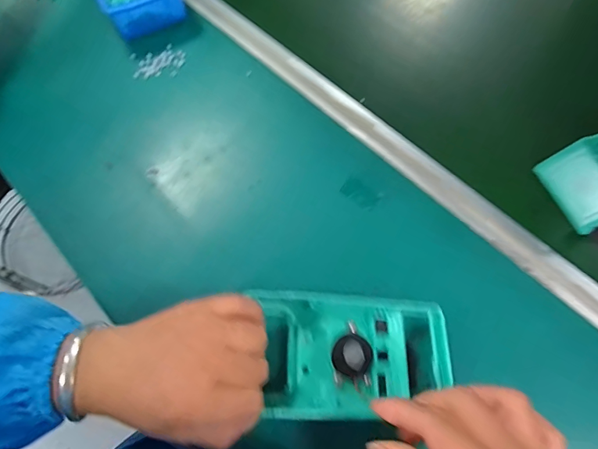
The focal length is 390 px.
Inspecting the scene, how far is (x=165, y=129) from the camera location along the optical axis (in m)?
0.424

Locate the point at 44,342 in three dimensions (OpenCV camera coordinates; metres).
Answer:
(-0.171, 0.077, 0.268)

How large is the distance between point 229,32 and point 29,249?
96.8cm

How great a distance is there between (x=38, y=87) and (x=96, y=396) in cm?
39.6

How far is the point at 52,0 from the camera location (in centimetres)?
50.9

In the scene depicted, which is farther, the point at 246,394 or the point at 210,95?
the point at 210,95

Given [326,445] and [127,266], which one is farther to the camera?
[127,266]

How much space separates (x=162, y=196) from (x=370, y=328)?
237 millimetres

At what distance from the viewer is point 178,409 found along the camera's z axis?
246 mm

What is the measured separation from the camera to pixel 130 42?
464mm

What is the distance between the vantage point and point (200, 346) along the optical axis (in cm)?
25.5

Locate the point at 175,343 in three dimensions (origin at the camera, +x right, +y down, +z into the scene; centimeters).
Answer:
(-7.9, 7.3, 25.5)

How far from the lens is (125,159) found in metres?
0.412

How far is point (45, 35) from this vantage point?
0.503 meters

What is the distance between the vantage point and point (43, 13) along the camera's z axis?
512 millimetres

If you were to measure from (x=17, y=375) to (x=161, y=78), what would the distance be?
336 mm

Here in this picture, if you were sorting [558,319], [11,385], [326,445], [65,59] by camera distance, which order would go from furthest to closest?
[65,59] → [558,319] → [326,445] → [11,385]

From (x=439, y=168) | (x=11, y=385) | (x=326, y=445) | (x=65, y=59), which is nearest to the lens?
(x=11, y=385)

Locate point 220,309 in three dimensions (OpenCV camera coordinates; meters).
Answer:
(-0.054, 0.056, 0.275)

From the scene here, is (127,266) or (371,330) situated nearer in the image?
(371,330)

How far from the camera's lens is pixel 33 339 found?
266mm

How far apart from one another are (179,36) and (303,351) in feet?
1.312

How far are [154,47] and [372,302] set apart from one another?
39.5 centimetres
